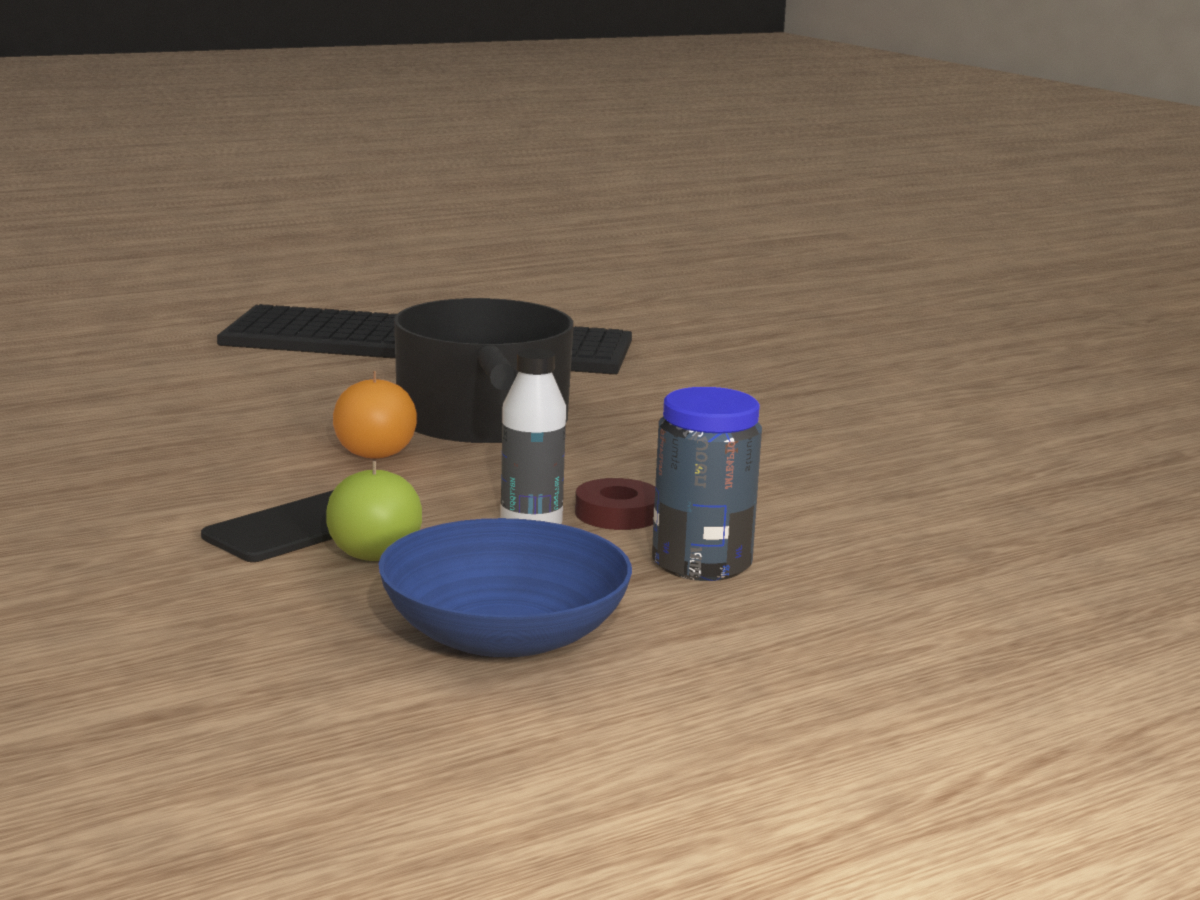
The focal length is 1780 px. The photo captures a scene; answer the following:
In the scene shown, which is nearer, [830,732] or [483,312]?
[830,732]

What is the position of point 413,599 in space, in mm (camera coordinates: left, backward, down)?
(124, -1178, 99)

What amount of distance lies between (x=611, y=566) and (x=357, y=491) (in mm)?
208

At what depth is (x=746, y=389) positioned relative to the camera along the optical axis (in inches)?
72.15

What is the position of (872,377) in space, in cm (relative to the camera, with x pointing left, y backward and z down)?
(-29.0, -189.1, -7.7)

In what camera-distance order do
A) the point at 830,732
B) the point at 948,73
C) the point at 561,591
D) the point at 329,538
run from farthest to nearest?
1. the point at 948,73
2. the point at 329,538
3. the point at 561,591
4. the point at 830,732

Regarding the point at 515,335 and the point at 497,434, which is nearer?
the point at 497,434

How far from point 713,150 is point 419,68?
46.22 inches

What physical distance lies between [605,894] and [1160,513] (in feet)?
2.55

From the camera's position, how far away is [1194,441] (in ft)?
5.66

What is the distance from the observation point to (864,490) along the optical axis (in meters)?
1.56

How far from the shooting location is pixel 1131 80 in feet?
13.73

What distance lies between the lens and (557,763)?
42.65 inches

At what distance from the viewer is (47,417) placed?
166.4cm

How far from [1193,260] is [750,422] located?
4.582ft

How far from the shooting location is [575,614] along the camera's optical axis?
3.852 feet

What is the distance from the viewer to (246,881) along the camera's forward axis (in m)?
0.95
